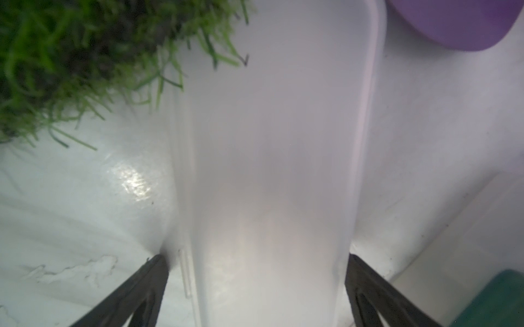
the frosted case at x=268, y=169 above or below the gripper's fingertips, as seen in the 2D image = above
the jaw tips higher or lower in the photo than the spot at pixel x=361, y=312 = higher
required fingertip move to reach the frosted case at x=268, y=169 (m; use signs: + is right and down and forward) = (0.005, -0.045, 0.013)
